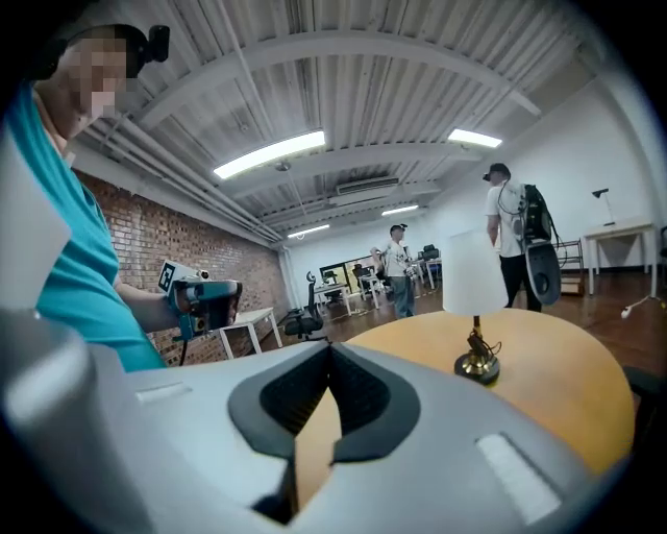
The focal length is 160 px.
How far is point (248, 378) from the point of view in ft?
0.20

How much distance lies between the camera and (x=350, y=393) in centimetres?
8.1

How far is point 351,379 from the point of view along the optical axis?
0.268ft

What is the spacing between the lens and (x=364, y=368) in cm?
7.3

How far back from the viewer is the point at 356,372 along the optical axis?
7.8 centimetres

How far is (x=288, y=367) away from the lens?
0.239 feet

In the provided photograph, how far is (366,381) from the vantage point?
70 mm

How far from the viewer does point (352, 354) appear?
0.294 ft
